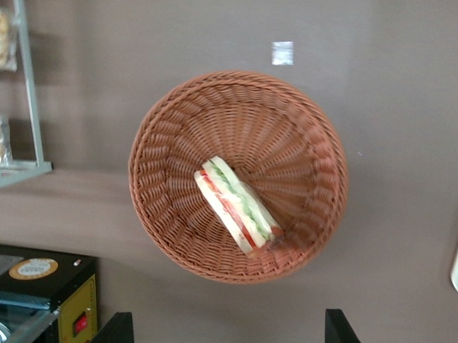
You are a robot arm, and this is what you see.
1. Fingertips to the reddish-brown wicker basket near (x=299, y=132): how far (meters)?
Around 0.333m.
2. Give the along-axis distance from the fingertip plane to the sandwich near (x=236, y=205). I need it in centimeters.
Around 25.1cm.
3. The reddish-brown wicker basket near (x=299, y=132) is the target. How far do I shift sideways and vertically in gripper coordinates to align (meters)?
Right by 0.081m, up by 0.092m.
